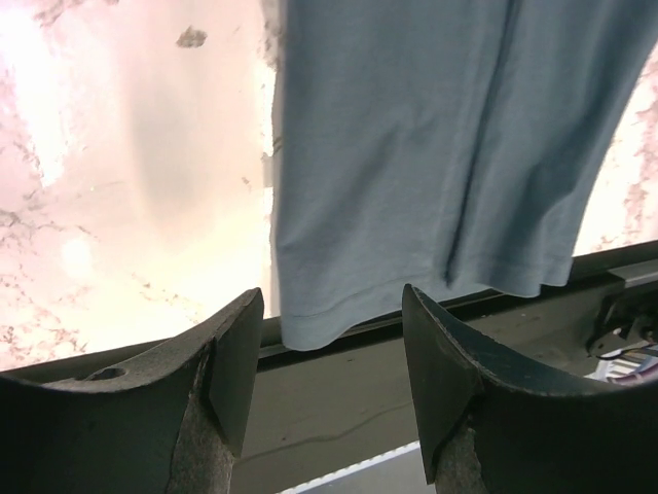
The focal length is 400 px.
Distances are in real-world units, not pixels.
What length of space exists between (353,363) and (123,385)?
0.21 m

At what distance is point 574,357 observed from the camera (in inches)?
15.32

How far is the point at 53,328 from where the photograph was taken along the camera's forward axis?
0.592 feet

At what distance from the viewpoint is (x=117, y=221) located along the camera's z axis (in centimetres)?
17.2

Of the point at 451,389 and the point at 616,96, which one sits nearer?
the point at 451,389

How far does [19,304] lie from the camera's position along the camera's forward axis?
0.17m

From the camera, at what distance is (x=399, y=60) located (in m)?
0.19

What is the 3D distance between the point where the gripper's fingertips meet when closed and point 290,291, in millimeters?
68

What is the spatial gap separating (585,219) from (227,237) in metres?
0.27

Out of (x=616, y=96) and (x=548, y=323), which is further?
(x=548, y=323)

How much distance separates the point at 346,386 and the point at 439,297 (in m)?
0.09

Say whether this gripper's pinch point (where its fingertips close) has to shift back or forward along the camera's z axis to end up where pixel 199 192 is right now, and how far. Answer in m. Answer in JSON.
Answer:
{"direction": "forward", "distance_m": 0.032}

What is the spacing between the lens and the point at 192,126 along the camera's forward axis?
0.552 ft

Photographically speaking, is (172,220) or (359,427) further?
(359,427)

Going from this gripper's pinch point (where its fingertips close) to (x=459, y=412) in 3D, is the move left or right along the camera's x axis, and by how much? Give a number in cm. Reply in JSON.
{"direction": "right", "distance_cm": 2.7}

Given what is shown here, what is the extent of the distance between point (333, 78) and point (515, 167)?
13.6 centimetres

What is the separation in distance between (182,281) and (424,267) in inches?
5.77

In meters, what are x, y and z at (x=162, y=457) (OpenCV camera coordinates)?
(-0.028, 0.035, 0.066)

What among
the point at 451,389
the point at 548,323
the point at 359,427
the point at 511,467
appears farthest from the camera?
the point at 548,323

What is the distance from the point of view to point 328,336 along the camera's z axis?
0.22 meters

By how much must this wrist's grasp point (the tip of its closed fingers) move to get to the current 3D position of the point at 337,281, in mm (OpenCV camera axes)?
(3, 0, 80)

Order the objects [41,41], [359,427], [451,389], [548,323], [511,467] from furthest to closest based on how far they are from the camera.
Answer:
1. [548,323]
2. [359,427]
3. [41,41]
4. [451,389]
5. [511,467]

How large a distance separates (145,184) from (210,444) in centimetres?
12.0

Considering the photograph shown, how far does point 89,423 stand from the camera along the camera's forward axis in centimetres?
4.7

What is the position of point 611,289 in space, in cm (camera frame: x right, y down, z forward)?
(25.5, 3.8, 36.7)

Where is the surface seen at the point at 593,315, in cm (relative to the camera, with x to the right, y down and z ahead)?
(24.4, 6.3, 37.5)

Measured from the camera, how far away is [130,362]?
8.4cm
